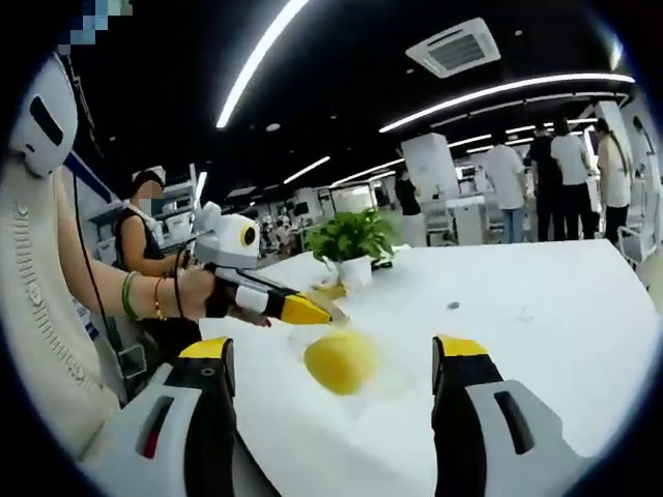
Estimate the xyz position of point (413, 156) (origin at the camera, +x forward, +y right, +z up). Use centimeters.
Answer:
(482.4, 200.4, 218.5)

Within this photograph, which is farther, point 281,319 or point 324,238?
point 324,238

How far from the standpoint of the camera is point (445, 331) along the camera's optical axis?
45.1 cm

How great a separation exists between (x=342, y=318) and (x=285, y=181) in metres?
5.536

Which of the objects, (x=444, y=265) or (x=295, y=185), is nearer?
(x=444, y=265)

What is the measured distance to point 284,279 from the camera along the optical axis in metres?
1.373

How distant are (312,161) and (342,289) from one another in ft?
15.743

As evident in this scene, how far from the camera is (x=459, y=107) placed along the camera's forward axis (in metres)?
3.571

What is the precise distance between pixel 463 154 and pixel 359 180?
10.312 ft

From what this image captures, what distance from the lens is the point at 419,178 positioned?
486.9 centimetres

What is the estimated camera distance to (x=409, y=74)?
2248mm

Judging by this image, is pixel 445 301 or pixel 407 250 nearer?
pixel 445 301

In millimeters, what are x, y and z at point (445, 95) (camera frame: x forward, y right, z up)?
(2811, 2006, 2650)

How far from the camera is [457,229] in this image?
2.927 m

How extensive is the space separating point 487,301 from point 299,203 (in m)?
5.343

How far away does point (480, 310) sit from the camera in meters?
0.472

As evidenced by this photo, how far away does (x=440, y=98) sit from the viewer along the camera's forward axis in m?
2.938
